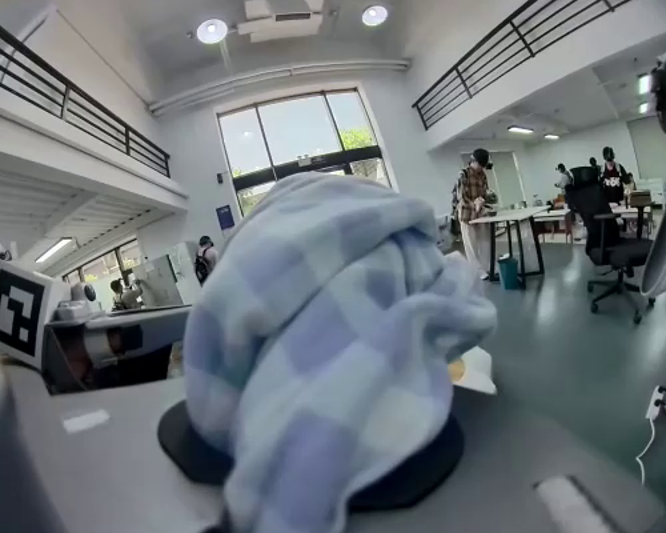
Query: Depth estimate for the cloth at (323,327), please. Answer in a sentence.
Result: From the lens, the cloth at (323,327) is about 8.7 centimeters away.
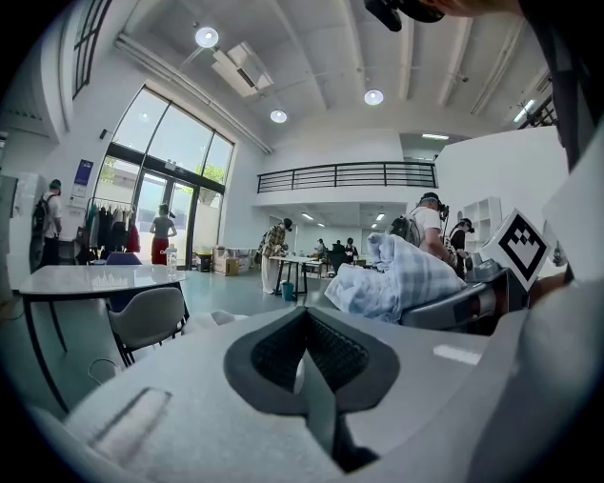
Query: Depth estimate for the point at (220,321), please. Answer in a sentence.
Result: From the lens, the point at (220,321) is about 97.2 centimeters away.
